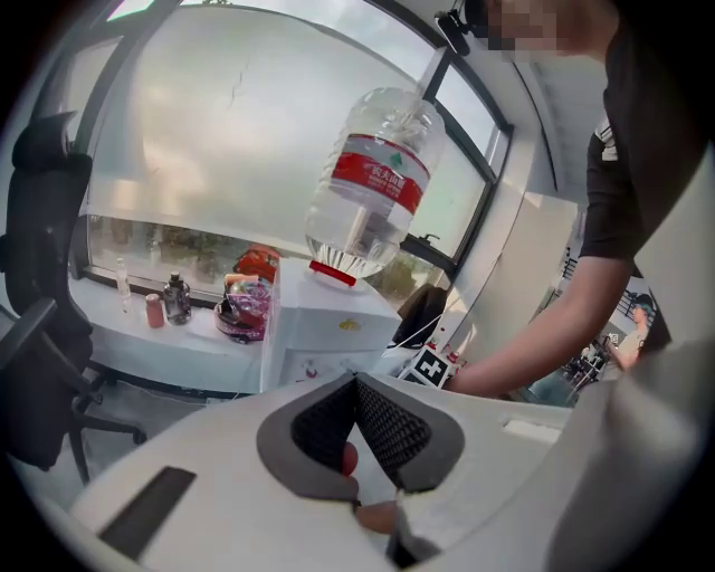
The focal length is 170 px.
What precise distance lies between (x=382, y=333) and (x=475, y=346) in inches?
43.24

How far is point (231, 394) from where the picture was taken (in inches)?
25.59

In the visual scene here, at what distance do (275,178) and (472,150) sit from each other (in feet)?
4.245

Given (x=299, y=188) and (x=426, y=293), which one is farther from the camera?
(x=426, y=293)

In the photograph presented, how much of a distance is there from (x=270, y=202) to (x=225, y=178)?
249mm

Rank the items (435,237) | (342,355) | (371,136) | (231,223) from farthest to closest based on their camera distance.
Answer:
(435,237), (231,223), (342,355), (371,136)

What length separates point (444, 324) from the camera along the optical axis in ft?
4.266

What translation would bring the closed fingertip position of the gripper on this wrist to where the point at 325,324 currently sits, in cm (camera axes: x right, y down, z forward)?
(-6.7, 2.2, 21.4)

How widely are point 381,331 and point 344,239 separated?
9.25 inches

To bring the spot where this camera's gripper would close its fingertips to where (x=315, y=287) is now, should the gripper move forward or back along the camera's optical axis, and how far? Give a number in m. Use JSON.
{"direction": "forward", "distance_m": 0.256}

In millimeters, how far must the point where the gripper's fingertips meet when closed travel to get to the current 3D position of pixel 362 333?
275

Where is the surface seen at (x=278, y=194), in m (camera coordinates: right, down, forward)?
(-0.365, -0.432, 0.702)

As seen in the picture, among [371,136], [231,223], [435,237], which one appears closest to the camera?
[371,136]

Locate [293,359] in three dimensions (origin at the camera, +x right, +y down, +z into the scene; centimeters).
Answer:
(-13.6, 15.9, 33.9)

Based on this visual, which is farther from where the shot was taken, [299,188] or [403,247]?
[403,247]

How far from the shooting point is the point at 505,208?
100.8cm

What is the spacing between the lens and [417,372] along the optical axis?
0.835 ft

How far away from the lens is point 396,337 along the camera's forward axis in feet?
3.810

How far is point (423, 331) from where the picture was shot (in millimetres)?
1108

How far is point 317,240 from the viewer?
0.347 m

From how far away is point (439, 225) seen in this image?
3.597 ft

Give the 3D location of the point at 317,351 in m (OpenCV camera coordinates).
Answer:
(-0.084, 0.144, 0.354)

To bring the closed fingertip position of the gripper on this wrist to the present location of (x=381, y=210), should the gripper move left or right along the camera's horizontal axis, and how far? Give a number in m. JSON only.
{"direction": "right", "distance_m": 0.041}

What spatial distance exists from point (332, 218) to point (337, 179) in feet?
0.256

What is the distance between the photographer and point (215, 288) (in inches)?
31.00

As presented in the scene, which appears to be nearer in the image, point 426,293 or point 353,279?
point 353,279

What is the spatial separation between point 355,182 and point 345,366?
44.5cm
